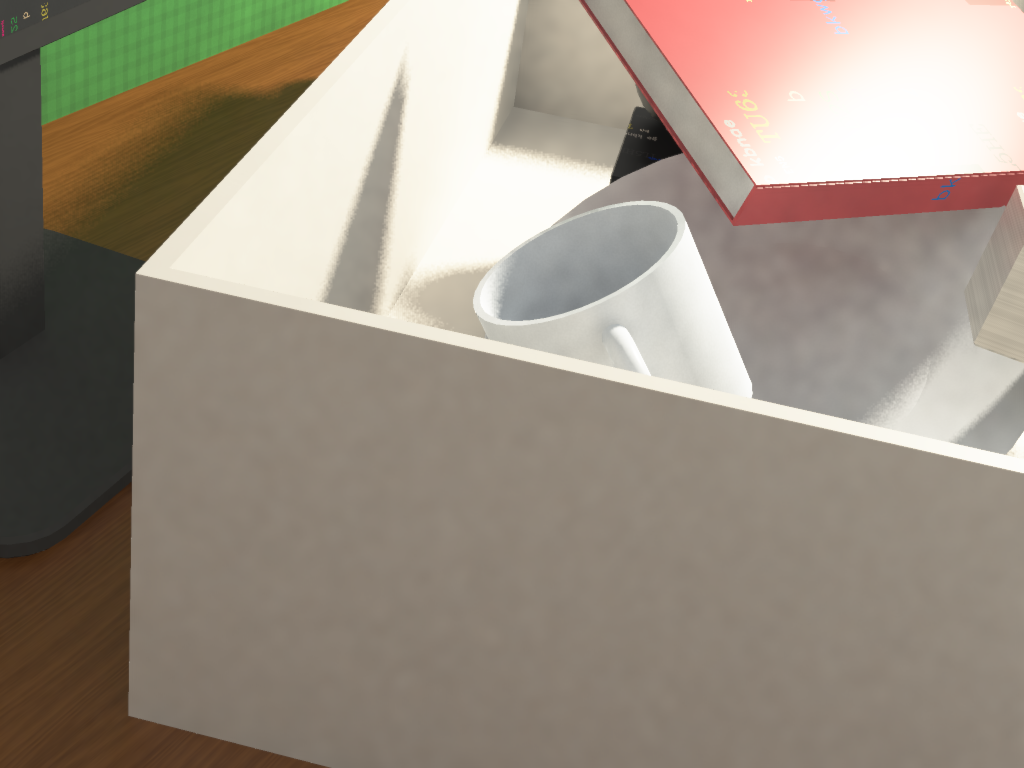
Find the distance between the surface at (563, 415) and the camera.
Around 466 millimeters.
Compute the depth of the surface at (967, 263) in camera coordinates.
Around 743 millimeters.
Say whether the surface at (313, 394) is located less than 200 millimeters from the camera that shot this. (yes/no)
No.
How much is the distance from the surface at (967, 263) to the surface at (313, 394)?
Around 375 millimeters.
Compared with the surface at (981, 626), is the surface at (871, 413) farther from the camera? (yes/no)
Yes.
What depth would a depth sensor at the camera report for the surface at (215, 324)?
Around 475 millimeters.
Range to the surface at (187, 351)?
Around 482 millimeters.
Estimate the distance that separates the surface at (187, 351) and the surface at (215, 324).
Around 14 millimeters.
